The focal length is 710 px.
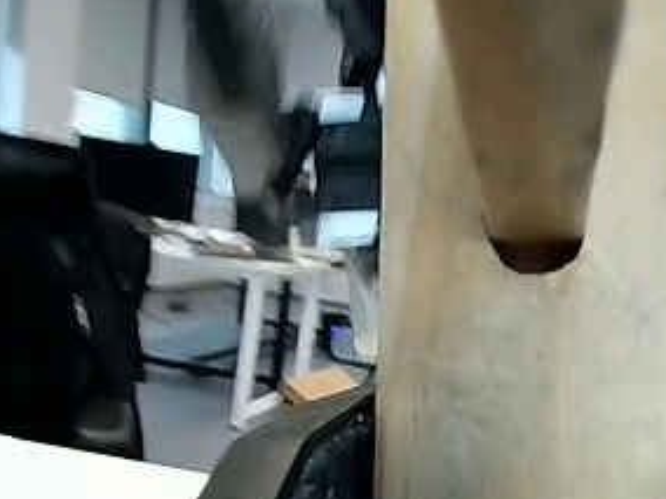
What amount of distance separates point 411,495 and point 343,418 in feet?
0.039

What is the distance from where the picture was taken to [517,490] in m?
0.070

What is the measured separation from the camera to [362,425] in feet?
0.265

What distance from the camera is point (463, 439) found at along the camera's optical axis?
2.89 inches

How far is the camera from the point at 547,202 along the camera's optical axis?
0.218ft

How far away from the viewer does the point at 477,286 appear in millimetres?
76

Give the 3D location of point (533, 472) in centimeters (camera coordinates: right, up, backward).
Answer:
(2.0, -2.3, -7.0)

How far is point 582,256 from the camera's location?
7.4 cm

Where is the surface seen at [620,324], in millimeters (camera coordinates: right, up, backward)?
(30, -8, -72)

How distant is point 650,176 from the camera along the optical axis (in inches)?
2.97

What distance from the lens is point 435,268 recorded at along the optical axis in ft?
0.259

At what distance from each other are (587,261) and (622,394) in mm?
15

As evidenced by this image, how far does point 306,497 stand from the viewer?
0.220 feet

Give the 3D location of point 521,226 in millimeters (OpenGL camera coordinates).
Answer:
(18, 3, -70)
